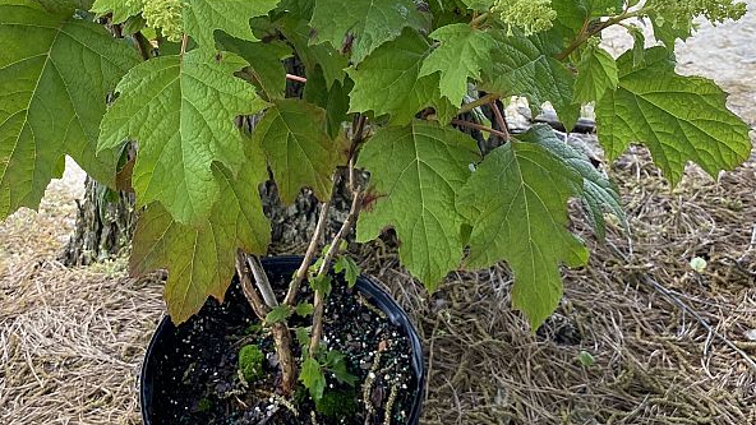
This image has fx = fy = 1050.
- The plant stem seen at (x=328, y=266) is how far from the camera?
- About 42.1 inches.
- Find the distance between the point at (x=178, y=86) and the camera.
- About 26.2 inches.
- Report the depth value at the point at (x=498, y=378).
- About 50.8 inches.
- Please tell me whether the point at (x=468, y=204) or the point at (x=640, y=342) is farther from the camera.
- The point at (x=640, y=342).
